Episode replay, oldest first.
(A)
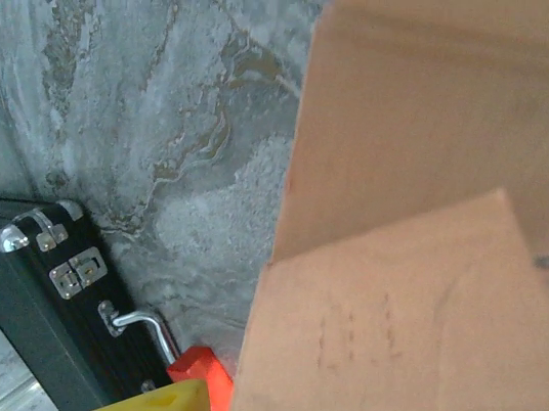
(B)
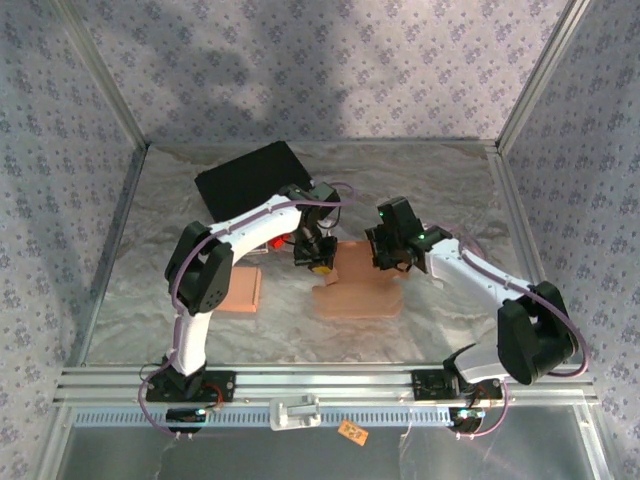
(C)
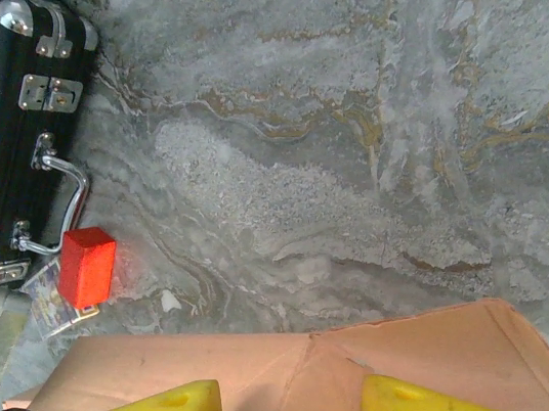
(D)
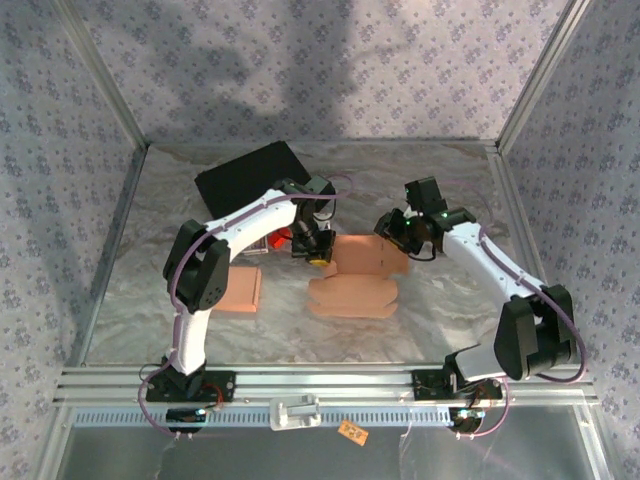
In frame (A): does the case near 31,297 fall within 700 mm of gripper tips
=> Yes
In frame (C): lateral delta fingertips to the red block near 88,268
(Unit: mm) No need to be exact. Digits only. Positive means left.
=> 160
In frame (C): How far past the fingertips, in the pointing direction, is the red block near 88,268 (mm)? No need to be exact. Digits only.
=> 213
